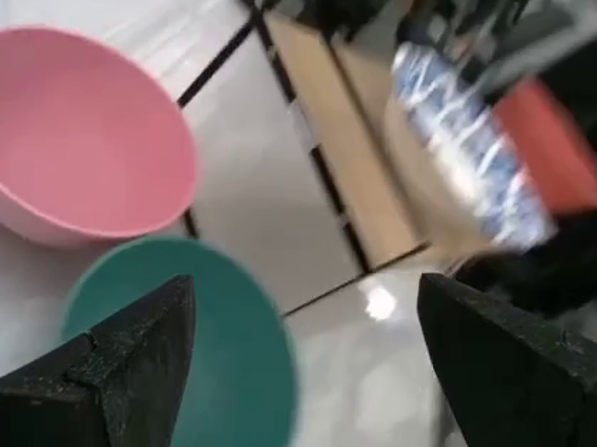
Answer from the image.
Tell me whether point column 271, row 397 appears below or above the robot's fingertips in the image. below
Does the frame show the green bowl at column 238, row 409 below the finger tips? yes
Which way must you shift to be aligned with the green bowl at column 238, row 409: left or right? left
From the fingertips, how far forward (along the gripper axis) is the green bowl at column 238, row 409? 14.4 cm
